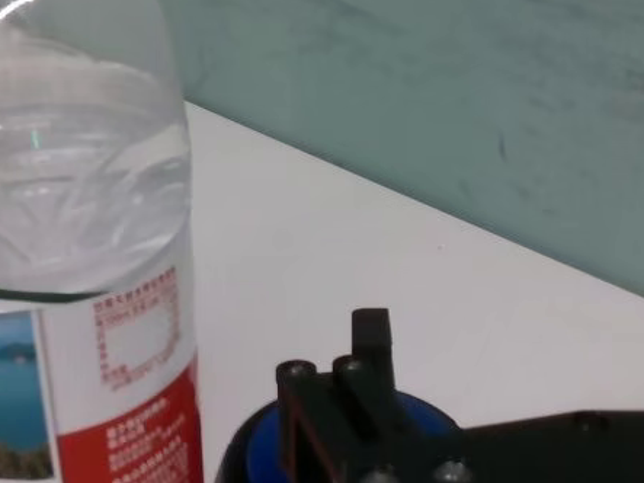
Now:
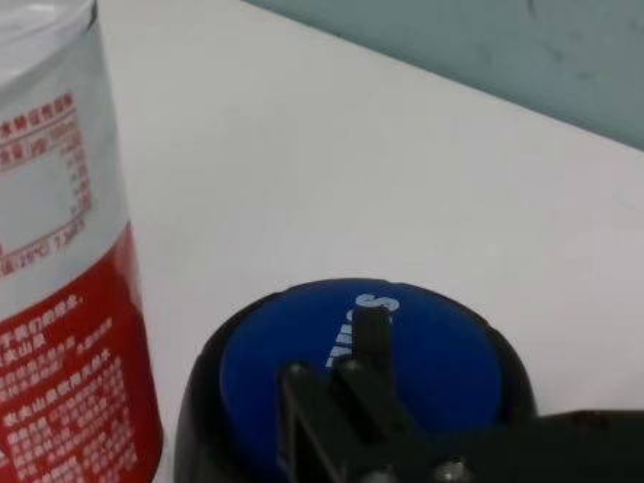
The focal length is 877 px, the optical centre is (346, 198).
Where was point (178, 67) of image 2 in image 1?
[202, 191]
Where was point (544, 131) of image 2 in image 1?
[513, 258]
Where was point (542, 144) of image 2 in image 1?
[511, 270]
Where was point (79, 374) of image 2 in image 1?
[161, 453]
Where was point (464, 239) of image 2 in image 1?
[442, 351]
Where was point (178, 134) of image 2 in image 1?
[203, 252]
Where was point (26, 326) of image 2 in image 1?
[134, 419]
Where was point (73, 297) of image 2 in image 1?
[163, 399]
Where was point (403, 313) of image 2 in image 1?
hidden
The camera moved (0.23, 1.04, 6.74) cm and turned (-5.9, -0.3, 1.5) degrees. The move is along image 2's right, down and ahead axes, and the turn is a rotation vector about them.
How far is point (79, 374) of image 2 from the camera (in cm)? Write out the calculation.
In image 1: (161, 453)
Lens distortion: small
With the camera's turn undone = (161, 453) rotated by (5.9, 0.3, -1.5) degrees = (176, 362)
Disparity in x = 176 - 79 = 97 px
Pixels from centre = 176 - 346 = -170 px
Depth = (focal length · move right - pixels from centre · move ahead) / disparity = (877 · 0.23 - (-170) · 6.74) / 97 = (201.71 - (-1145.8)) / 97 = 1347.51 / 97 = 13.9 cm
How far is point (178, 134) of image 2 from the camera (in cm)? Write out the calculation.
In image 1: (203, 252)
Lens distortion: small
With the camera's turn undone = (203, 252) rotated by (5.9, 0.3, -1.5) degrees = (208, 165)
Disparity in y = 165 - 134 = 31 px
Pixels from centre = 165 - 198 = -33 px
Depth = (focal length · move down - pixels from centre · move ahead) / disparity = (877 · 1.04 - (-33) · 6.74) / 31 = (912.08 - (-222.42)) / 31 = 1134.5 / 31 = 36.6 cm
